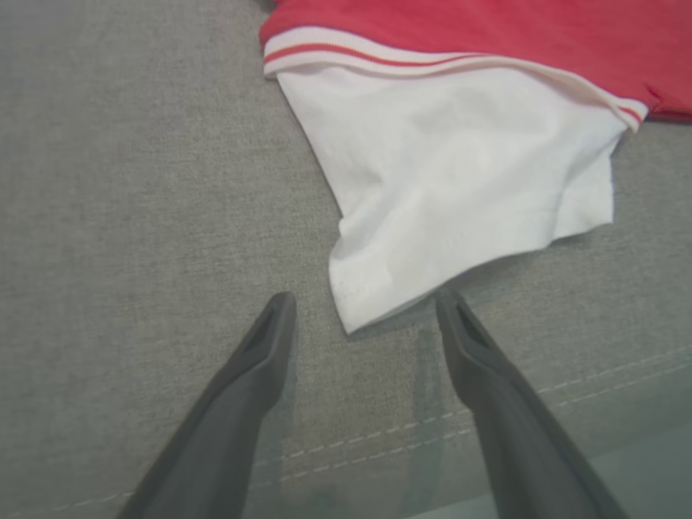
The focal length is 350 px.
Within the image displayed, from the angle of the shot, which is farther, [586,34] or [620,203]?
[586,34]

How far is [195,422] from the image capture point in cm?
6.5

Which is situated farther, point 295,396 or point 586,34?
point 586,34

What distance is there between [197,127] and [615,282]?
16.6cm

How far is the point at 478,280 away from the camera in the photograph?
0.400ft

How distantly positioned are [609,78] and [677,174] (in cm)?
5.3

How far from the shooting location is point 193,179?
125mm

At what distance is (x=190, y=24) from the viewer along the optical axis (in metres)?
0.156

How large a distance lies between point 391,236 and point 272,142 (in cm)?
5.7

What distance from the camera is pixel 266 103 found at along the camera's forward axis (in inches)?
5.51

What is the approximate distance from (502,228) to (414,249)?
0.093ft

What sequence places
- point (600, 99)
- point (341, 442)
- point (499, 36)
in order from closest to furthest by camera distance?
point (341, 442), point (600, 99), point (499, 36)

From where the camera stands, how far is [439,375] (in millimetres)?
111

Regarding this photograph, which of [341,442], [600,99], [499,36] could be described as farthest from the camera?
[499,36]

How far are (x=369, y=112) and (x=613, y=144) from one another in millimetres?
96

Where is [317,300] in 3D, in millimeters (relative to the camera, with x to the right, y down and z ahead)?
(-9, 13, 115)

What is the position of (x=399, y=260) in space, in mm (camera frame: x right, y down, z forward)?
(17, 0, 112)

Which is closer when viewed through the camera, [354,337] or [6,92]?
[354,337]

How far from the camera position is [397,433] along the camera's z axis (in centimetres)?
10.4

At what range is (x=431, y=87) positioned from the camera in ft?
0.430

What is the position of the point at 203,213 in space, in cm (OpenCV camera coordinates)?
(-4.7, -1.5, 12.1)

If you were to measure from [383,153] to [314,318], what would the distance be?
59 mm

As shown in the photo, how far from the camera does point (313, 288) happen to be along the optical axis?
11.6 cm
